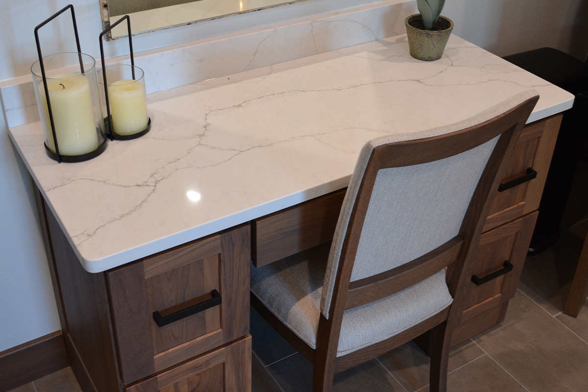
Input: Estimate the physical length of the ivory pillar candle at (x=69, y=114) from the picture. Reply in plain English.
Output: The actual length of the ivory pillar candle at (x=69, y=114) is close to 0.18 meters.
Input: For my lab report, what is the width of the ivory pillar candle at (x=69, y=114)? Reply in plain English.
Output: From the image, the width of the ivory pillar candle at (x=69, y=114) is estimated at 0.12 meters.
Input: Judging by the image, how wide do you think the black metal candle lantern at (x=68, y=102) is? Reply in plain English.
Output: The physical width of the black metal candle lantern at (x=68, y=102) comes out to 0.14 meters.
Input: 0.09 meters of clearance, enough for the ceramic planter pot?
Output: no
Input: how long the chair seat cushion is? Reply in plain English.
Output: In the real world, the longest dimension of the chair seat cushion is about 0.48 meters.
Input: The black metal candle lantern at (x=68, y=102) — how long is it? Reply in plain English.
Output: End to end, the black metal candle lantern at (x=68, y=102) spans about 0.33 meters.
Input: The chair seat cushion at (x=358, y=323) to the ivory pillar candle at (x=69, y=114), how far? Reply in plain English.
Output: Straight-line distance, the chair seat cushion at (x=358, y=323) to the ivory pillar candle at (x=69, y=114): 0.82 meters.
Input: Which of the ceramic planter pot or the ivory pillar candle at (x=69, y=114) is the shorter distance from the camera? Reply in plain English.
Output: Looking at the ceramic planter pot and the ivory pillar candle at (x=69, y=114), what sits nearer the lens is the ivory pillar candle.
